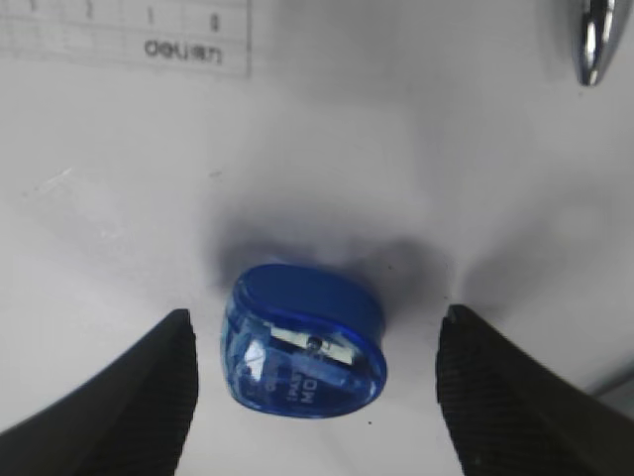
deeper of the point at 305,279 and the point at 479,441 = The point at 305,279
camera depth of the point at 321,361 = 115mm
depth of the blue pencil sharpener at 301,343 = 112mm
